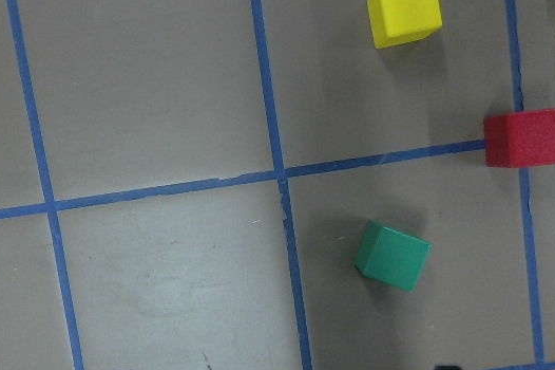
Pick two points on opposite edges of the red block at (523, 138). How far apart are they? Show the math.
Physical span ≈ 4.8 cm
Endpoints: (521, 112), (527, 166)
Apparent span = √((527 - 521)² + (166 - 112)²) = 54 px
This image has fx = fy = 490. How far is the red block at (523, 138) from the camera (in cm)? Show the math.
Distance from the camera = focal length · physical span / apparent span = 490 · 4.8 / 54 = 43.6 cm
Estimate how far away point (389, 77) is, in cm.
48.4
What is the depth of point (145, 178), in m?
0.500
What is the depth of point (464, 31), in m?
0.478
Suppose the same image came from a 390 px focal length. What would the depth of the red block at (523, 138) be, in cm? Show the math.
Distance from the camera = focal length · physical span / apparent span = 390 · 4.8 / 54 = 34.7 cm
